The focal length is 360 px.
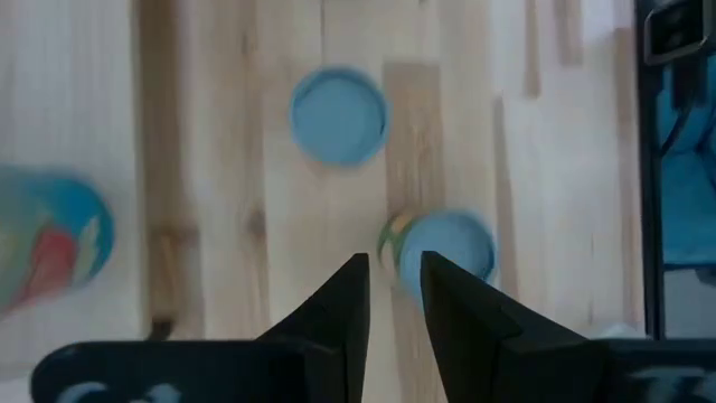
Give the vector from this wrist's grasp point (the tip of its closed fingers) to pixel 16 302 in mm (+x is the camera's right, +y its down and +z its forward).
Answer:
(-143, 19, 29)

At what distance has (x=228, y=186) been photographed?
0.247 m

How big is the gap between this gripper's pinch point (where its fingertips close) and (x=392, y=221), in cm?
15.4

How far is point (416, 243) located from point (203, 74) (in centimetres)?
18.1

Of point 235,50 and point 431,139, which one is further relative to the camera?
point 431,139

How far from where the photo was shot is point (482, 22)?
288 millimetres

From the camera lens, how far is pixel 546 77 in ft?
0.986

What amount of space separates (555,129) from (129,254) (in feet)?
1.051

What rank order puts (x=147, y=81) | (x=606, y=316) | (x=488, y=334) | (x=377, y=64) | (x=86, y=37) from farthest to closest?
(x=606, y=316) > (x=377, y=64) > (x=147, y=81) > (x=86, y=37) > (x=488, y=334)

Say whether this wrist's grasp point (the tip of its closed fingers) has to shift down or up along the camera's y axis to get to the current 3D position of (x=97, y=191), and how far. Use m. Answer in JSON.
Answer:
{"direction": "up", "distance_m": 0.026}

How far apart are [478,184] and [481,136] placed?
38 mm

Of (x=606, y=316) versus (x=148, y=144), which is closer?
(x=148, y=144)

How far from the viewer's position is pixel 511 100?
294 millimetres

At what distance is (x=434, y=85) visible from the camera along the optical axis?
28.0cm

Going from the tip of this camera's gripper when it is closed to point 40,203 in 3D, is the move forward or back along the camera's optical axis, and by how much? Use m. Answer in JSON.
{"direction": "forward", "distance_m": 0.040}

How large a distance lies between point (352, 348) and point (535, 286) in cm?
28.0

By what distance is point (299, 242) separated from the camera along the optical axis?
25.7 cm

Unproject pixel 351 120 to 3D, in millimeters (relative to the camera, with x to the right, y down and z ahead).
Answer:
(-6, -55, 237)

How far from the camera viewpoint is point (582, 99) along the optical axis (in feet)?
1.010

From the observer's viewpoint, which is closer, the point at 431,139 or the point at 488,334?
the point at 488,334

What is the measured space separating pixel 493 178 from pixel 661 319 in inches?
8.32

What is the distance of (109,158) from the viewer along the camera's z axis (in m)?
0.194

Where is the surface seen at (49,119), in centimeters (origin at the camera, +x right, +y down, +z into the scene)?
(-16.5, -4.6, 19.0)

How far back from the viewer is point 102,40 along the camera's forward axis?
0.195m

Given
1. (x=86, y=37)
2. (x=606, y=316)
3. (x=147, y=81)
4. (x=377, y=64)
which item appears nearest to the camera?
(x=86, y=37)

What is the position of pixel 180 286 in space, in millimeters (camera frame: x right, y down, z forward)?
(-121, 54, 241)

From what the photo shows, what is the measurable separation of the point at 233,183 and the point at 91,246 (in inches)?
3.63
